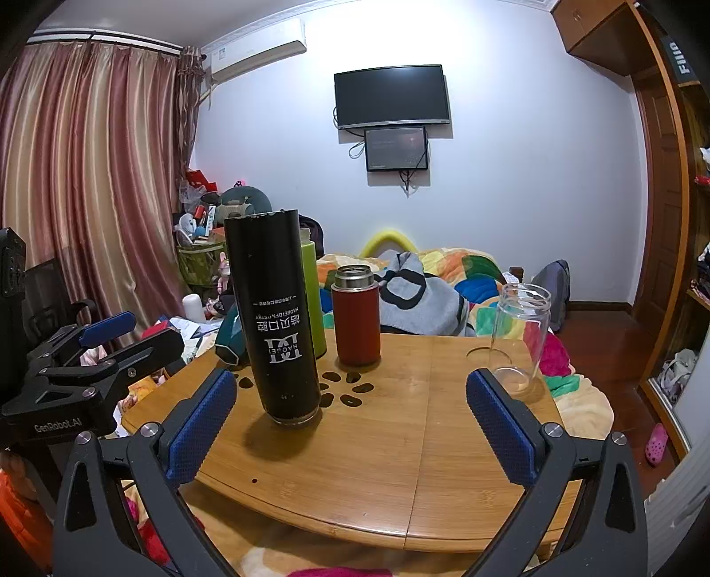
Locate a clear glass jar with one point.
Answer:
(520, 339)

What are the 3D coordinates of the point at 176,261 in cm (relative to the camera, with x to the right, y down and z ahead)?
(-132.8, -26.1, 181.1)

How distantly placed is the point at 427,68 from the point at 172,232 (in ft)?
7.230

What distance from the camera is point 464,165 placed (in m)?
1.539

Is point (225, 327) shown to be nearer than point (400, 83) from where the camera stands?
Yes

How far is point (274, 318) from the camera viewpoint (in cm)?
21.2

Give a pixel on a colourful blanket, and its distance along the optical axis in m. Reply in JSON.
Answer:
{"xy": [475, 288], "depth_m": 0.837}

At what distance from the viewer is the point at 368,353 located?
35.8 centimetres

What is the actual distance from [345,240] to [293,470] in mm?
1855

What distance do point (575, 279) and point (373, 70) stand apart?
82.01 inches

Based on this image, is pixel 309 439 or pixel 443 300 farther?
pixel 443 300

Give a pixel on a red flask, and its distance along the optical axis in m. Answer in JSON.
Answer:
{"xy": [356, 314], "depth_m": 0.338}

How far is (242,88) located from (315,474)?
8.302ft

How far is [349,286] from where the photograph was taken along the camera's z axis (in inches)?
13.13

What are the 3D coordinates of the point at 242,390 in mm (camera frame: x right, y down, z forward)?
(-136, 122, 319)

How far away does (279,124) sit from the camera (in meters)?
1.743

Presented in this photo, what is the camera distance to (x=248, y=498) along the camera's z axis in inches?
6.72

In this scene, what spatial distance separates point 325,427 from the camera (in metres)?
0.258

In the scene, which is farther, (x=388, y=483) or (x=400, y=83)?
(x=400, y=83)

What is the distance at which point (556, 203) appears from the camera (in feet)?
4.664
